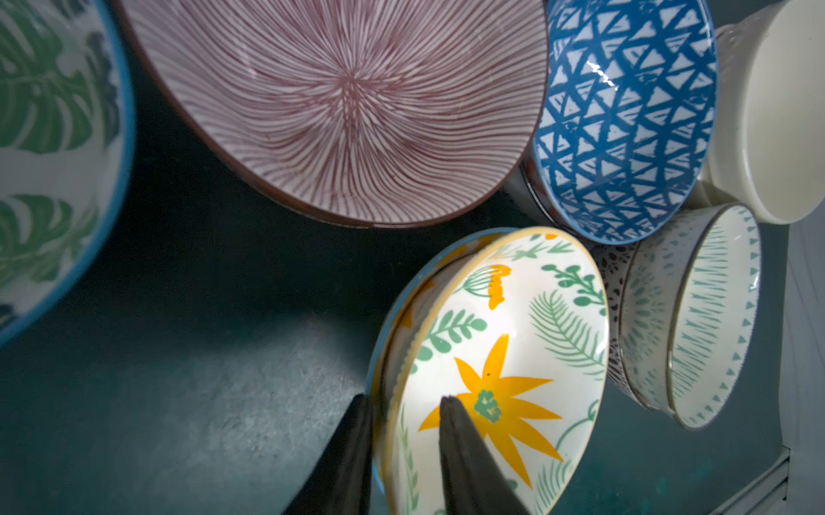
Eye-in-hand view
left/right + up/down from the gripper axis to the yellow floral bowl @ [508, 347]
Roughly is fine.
right by 5 centimeters, down by 2 centimeters

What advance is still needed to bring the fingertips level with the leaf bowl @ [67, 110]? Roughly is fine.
approx. 4 centimeters

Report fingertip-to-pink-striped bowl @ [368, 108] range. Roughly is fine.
approx. 11 centimeters

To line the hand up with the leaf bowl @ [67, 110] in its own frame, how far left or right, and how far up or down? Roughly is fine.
left by 11 centimeters, up by 8 centimeters

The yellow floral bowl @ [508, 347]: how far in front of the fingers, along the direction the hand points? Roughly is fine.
approx. 5 centimeters

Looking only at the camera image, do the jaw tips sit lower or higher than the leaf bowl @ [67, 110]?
lower

